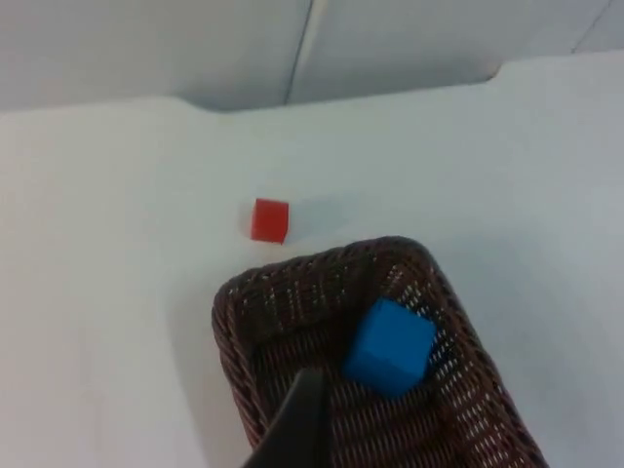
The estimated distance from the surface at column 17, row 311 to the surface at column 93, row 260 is 67 mm.
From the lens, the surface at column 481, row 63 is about 750 mm away.
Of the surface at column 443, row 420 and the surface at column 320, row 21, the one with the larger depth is the surface at column 320, row 21.
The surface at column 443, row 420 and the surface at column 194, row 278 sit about 235 mm from each other.
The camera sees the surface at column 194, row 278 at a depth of 503 mm.
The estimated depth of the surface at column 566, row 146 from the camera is 704 mm.
